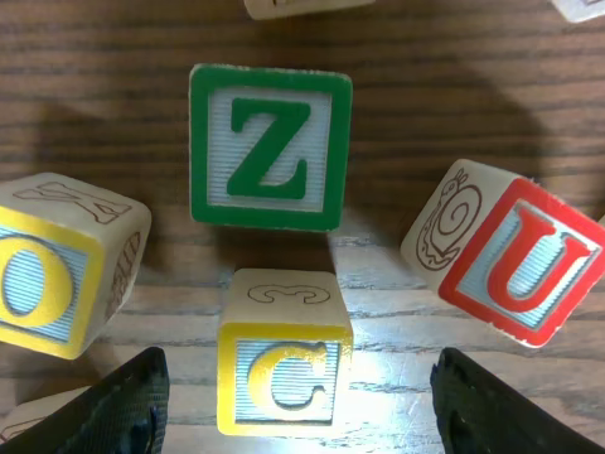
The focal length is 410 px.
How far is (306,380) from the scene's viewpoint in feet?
0.296

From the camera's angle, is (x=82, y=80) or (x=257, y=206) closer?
(x=257, y=206)

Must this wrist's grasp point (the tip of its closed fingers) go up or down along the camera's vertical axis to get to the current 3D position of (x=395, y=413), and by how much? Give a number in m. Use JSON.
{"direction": "down", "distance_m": 0.025}

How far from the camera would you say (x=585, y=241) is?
0.084 meters

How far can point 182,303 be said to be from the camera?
117 millimetres

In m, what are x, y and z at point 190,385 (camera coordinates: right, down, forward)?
(-0.034, 0.048, 0.124)

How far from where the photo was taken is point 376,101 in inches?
4.09

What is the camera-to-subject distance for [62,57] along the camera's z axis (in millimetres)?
98

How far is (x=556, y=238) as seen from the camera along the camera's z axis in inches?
3.30

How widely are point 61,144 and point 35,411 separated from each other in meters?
0.078

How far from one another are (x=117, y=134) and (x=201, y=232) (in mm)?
33

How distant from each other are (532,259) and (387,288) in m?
0.042

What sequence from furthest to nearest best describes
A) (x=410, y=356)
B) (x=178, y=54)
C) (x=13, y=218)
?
(x=410, y=356)
(x=178, y=54)
(x=13, y=218)

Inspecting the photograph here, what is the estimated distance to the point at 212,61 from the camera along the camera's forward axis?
0.327 ft

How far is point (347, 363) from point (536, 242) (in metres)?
0.047

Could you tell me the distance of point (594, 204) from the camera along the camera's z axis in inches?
4.49

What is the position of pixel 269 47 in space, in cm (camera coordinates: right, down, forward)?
(-0.8, -4.4, 10.0)

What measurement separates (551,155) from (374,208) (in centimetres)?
4.9

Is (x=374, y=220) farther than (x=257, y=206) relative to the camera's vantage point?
Yes

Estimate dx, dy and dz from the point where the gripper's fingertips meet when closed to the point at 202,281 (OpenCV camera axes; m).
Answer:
(-0.026, -0.018, 0.020)

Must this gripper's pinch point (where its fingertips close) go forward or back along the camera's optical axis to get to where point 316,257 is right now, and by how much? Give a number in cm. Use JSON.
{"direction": "forward", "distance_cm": 2.0}

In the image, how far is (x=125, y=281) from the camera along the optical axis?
0.102 meters

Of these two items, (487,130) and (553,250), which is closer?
(553,250)

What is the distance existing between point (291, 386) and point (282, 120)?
0.057 metres

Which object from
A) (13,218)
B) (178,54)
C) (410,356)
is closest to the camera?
(13,218)

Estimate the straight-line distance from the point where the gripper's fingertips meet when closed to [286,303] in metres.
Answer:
0.016

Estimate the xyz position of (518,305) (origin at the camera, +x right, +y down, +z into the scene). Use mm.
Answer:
(46, 17, 88)
